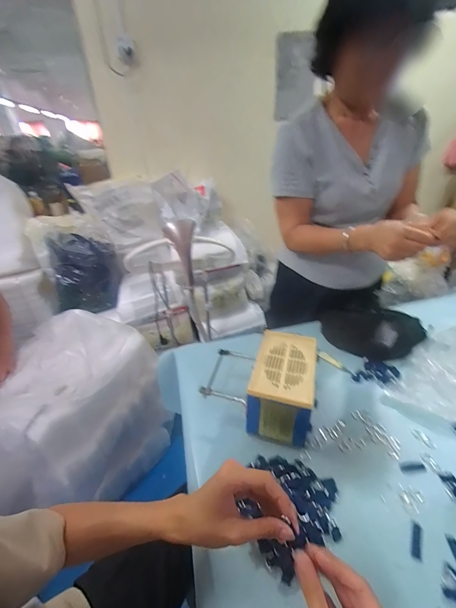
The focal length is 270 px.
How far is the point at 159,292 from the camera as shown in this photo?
148.5cm

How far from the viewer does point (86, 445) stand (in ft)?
2.791

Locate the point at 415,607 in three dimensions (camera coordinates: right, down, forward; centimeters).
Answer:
(22.7, 36.8, 33.2)

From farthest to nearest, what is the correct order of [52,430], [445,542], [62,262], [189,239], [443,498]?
[62,262] → [189,239] → [52,430] → [443,498] → [445,542]

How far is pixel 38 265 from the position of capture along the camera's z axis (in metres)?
1.535

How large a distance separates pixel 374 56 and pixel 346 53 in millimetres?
60

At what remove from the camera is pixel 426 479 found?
0.456 meters

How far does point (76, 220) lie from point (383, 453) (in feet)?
5.402

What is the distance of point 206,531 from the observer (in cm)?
31.5

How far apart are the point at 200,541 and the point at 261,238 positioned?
60.57 inches

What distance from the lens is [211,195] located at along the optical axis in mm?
1419

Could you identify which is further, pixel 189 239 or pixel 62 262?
pixel 62 262

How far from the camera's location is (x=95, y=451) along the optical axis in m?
0.878

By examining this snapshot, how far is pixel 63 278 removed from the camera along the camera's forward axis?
1.400m

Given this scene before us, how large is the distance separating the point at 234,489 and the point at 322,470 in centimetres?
23.0

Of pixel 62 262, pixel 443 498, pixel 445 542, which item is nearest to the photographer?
pixel 445 542

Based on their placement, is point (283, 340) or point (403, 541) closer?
point (403, 541)

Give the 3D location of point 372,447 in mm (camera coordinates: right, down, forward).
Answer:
(265, 263, 503)

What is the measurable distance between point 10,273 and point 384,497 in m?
1.762

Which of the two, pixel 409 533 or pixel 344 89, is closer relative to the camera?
pixel 409 533

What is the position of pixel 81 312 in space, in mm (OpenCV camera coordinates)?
(-564, 34, 1054)

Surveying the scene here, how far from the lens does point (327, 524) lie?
1.318ft

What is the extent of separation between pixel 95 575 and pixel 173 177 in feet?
5.309
